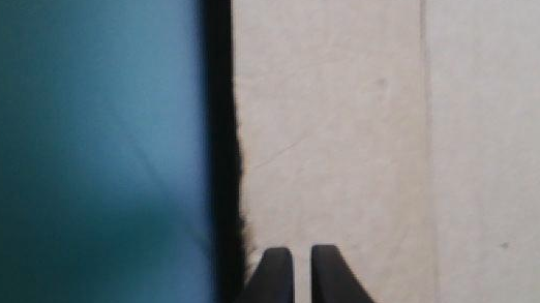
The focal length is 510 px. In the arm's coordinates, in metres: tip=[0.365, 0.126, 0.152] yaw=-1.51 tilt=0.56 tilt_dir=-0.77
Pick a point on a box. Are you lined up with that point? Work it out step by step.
Box: at (436, 133)
Spot straight below the gripper: (210, 235)
Offset right in the image ≈ 0.118 m
Offset up in the image ≈ 0.038 m
Image right, in the arm's axes = (cos(yaw), sin(yaw)) = (cos(-1.51), sin(-1.51)) = (0.061, -0.998)
Image up, in the arm's axes = (-sin(yaw), cos(yaw)) = (0.998, 0.061)
Move = offset right × image right + offset up × image up = 0.118 × (0.061, -0.998) + 0.038 × (0.998, 0.061) = (0.045, -0.115) m
Target = tip + move = (0.365, 0.126) + (0.045, -0.115) = (0.410, 0.011) m
Length of the move = √(0.045² + (-0.115)²) = 0.123 m
Lined up (within 0.02 m)? 0.123 ≥ 0.02, so no
